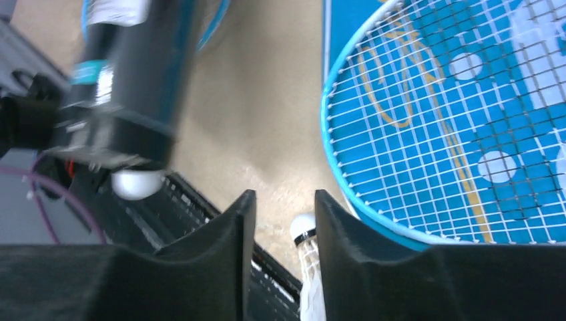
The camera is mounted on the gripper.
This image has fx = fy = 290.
the shuttlecock at (x=303, y=232) distance from lens:
9 in
the shuttlecock at (x=303, y=232) left/right of gripper:
right
